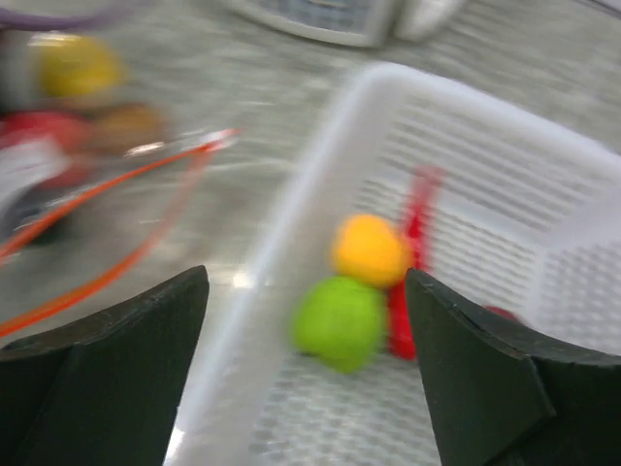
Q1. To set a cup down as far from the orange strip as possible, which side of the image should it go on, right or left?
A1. right

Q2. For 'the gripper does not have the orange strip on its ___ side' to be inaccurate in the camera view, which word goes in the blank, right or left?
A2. left

